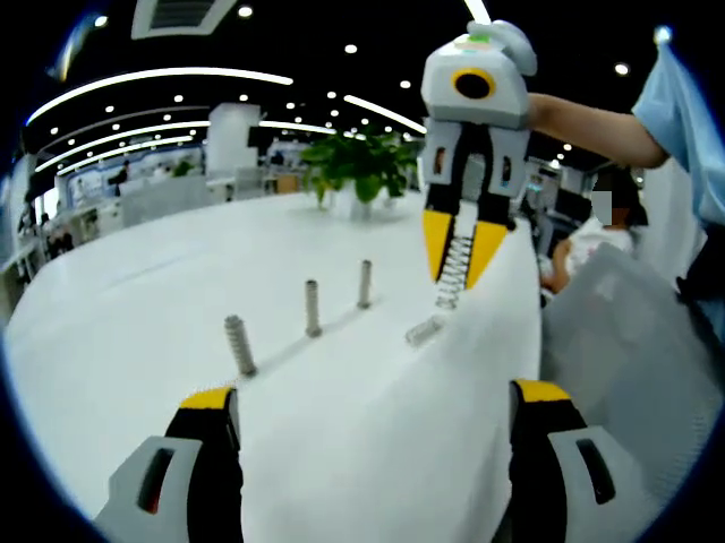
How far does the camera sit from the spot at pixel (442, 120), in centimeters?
Approximately 15.4 centimeters.

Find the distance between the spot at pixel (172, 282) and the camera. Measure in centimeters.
It's about 28.7 centimeters away.

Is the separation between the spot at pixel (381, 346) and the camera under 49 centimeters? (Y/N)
Y

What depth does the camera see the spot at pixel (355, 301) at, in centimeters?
29.8 centimeters or so.

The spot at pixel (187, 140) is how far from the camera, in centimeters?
Looks like 352.9 centimeters.

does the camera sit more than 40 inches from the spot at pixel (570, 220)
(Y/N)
Y

